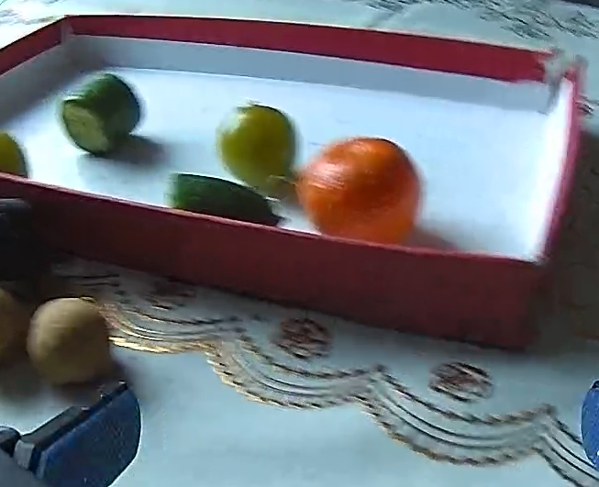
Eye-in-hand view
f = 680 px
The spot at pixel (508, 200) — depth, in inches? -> about 11.1in
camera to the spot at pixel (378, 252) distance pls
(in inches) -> about 7.9in
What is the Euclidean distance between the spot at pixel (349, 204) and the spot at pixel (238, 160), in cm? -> about 6.8cm
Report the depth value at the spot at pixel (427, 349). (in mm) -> about 212mm
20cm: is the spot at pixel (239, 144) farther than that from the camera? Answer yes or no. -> yes
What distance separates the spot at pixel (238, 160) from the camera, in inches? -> about 11.3in
